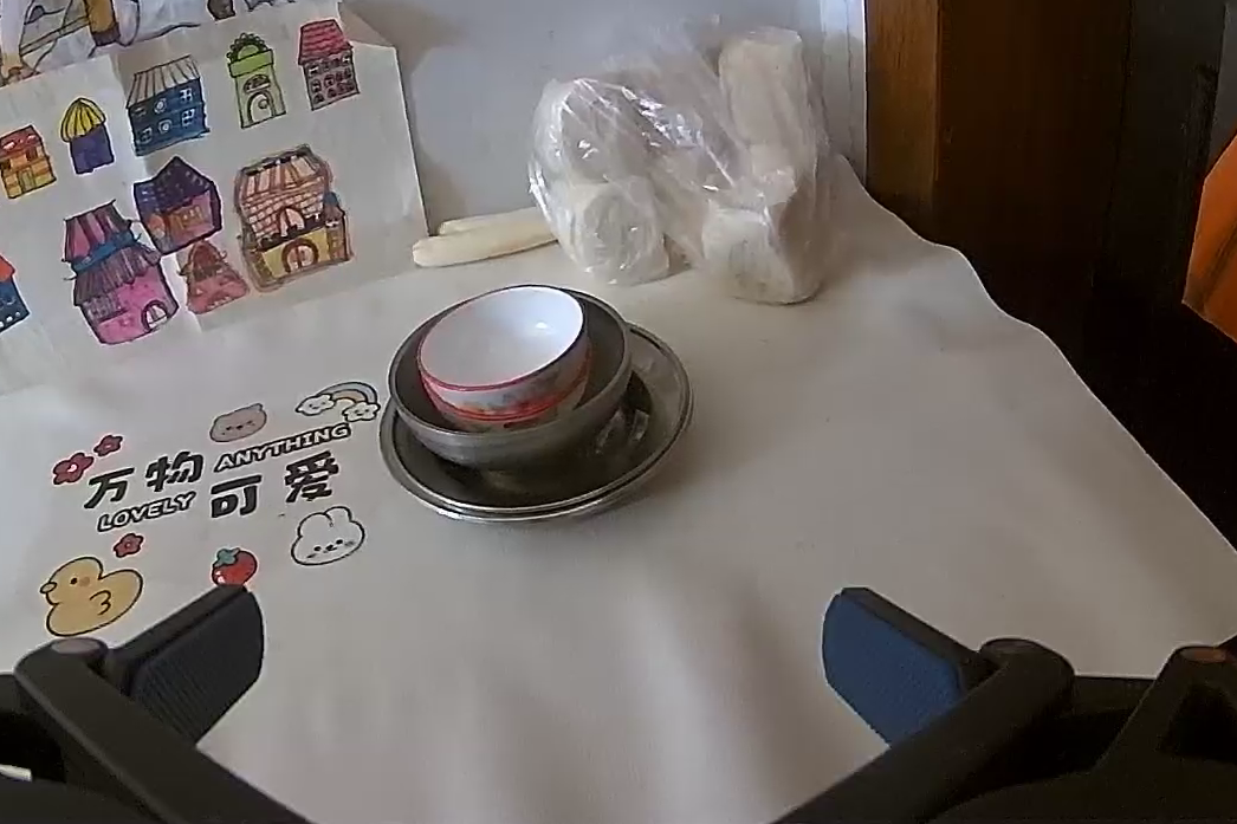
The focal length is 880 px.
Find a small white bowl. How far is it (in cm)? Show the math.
Pixel: (509, 358)
Edges: (421, 374), (589, 342)
Apparent span = √((589 - 421)² + (374 - 342)²) = 171 px
True span ≈ 8.5 cm
Distance = focal length × true span / apparent span = 880 × 8.5 / 171 = 43.7 cm
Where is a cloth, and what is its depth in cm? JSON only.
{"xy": [621, 668], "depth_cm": 36.1}
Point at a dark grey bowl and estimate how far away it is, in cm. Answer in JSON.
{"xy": [509, 449], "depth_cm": 41.6}
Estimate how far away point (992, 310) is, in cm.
50.3
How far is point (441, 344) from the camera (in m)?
0.457
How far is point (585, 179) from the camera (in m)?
0.565
